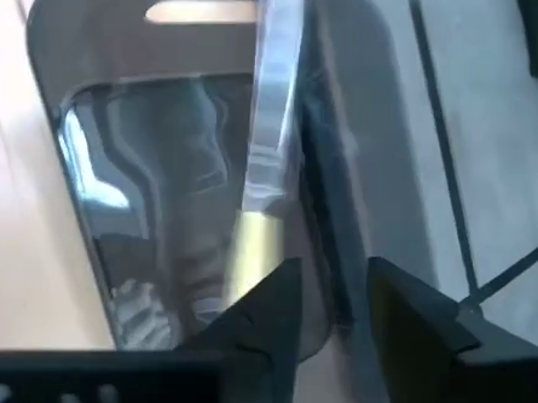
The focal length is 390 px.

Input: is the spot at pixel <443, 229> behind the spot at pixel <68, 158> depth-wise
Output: yep
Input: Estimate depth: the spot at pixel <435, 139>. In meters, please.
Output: approx. 1.7 metres
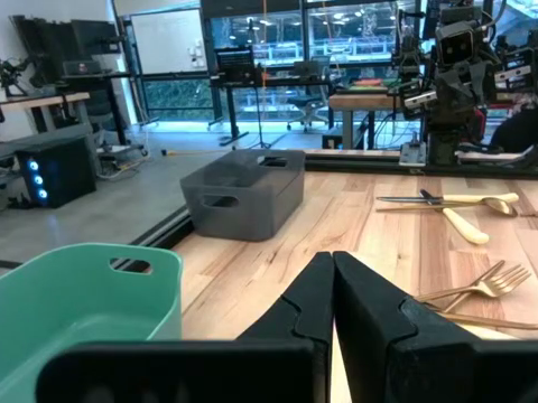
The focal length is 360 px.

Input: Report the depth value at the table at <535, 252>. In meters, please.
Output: approx. 0.4 metres
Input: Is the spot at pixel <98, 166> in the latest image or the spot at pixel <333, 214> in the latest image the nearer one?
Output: the spot at pixel <333, 214> in the latest image
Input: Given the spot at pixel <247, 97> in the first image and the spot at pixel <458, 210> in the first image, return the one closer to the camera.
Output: the spot at pixel <247, 97> in the first image
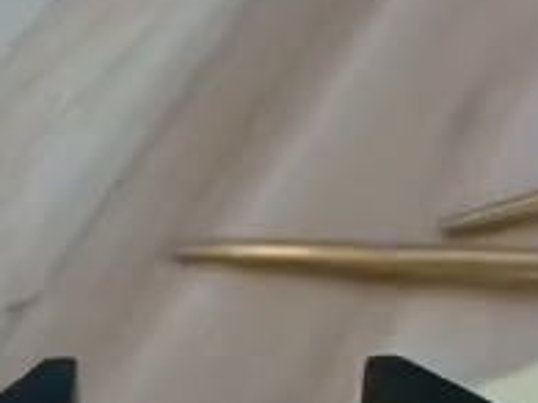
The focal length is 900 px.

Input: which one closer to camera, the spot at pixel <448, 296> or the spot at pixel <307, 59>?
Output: the spot at pixel <448, 296>
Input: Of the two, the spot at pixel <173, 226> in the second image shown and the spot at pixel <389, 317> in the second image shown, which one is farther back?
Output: the spot at pixel <173, 226> in the second image shown
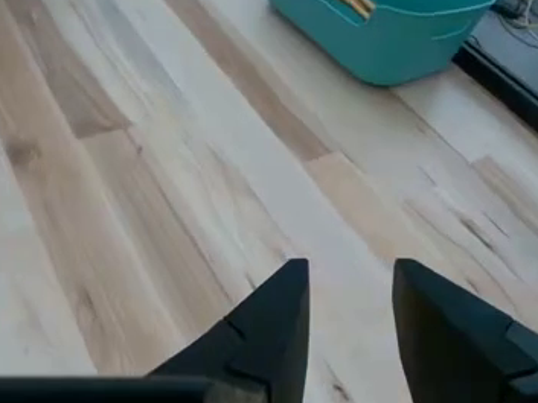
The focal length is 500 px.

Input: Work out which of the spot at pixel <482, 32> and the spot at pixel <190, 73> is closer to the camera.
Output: the spot at pixel <190, 73>
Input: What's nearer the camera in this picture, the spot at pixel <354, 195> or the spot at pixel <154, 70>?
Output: the spot at pixel <354, 195>
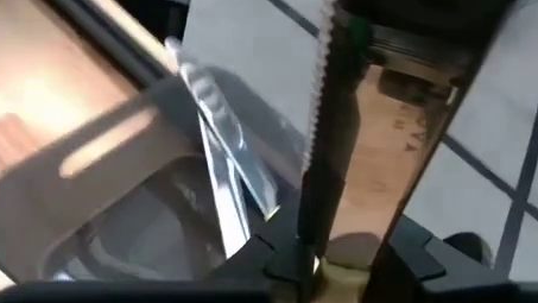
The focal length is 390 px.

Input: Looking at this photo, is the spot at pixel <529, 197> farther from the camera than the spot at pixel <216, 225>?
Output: yep
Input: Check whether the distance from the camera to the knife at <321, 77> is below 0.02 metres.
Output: nope
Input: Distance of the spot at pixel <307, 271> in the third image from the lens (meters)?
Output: approx. 0.2 metres
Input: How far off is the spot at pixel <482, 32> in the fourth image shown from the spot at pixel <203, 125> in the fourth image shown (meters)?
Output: approx. 2.4 metres
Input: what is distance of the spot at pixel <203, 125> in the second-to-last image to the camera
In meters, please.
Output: approx. 0.4 metres
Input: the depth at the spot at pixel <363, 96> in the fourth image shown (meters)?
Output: approx. 0.4 metres
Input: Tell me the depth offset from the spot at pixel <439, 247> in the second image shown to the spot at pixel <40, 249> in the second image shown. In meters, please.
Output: approx. 2.0 metres
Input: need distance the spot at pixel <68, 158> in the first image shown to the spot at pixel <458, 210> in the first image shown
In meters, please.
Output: approx. 1.8 metres
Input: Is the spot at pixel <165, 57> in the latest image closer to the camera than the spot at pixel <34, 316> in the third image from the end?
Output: nope
